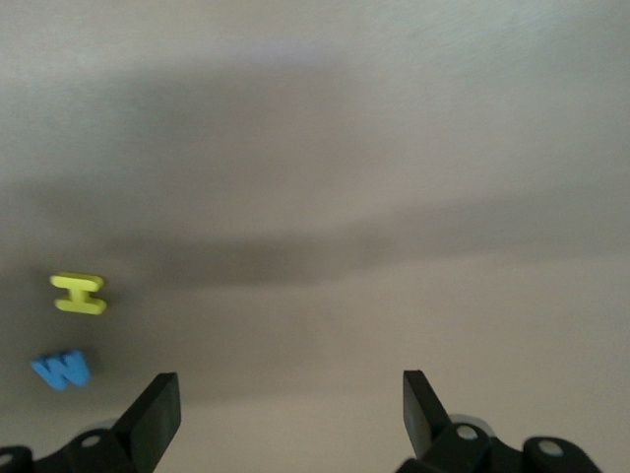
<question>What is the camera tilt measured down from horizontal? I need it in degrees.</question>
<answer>65 deg</answer>
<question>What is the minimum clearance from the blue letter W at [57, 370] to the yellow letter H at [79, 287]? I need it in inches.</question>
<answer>1.7 inches</answer>
